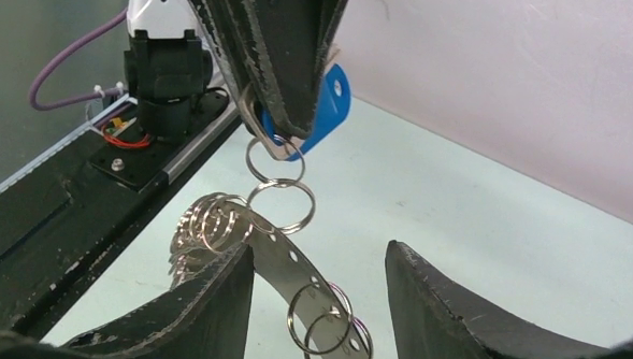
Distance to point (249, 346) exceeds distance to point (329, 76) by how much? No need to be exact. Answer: 27 cm, approximately.
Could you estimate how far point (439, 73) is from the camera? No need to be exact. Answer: The camera is 73 cm from point (439, 73).
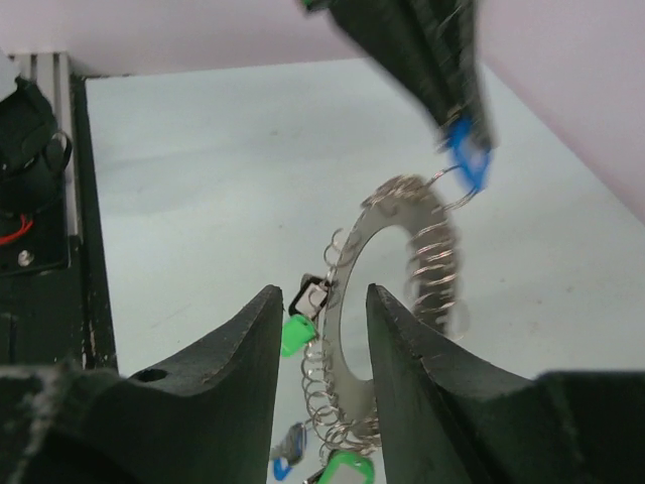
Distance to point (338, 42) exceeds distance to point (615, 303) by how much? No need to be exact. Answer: 30 cm, approximately.
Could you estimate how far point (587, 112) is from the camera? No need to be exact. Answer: The camera is 67 cm from point (587, 112).
